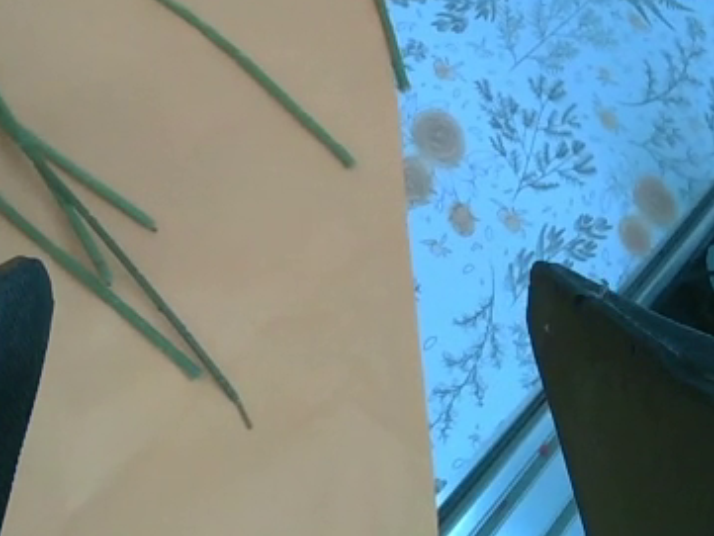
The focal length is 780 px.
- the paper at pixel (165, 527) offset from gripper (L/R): 5 centimetres left
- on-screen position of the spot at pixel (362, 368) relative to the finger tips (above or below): below
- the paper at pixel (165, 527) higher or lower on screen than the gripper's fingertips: lower
